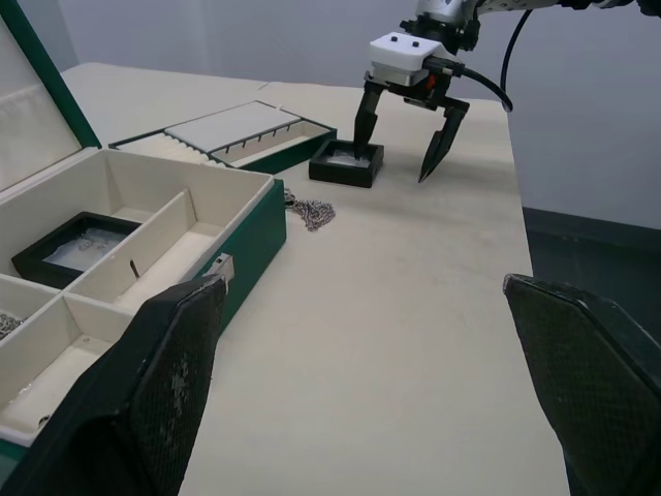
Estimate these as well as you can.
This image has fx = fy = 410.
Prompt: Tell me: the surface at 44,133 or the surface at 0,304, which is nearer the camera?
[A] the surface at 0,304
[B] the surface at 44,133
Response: A

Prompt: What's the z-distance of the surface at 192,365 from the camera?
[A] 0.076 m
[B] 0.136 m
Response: A

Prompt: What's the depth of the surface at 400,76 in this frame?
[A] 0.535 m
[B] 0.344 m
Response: B

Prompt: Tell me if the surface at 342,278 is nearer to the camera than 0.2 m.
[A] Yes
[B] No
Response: B

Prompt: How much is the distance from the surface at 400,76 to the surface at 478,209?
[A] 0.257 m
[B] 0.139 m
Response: B

